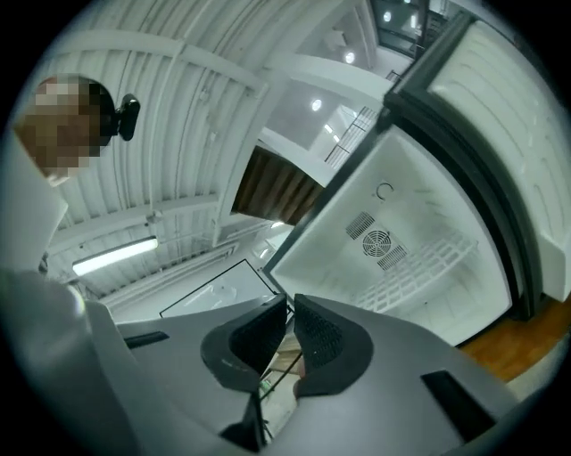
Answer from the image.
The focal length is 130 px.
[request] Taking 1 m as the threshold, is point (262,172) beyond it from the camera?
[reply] yes
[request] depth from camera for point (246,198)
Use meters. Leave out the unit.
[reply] 2.4
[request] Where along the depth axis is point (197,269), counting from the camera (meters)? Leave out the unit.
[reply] 2.6
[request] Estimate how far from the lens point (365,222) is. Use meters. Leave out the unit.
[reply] 0.4
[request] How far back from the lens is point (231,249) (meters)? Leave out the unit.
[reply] 3.2
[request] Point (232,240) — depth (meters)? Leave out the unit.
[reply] 3.1
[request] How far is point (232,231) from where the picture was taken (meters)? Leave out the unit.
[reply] 3.0
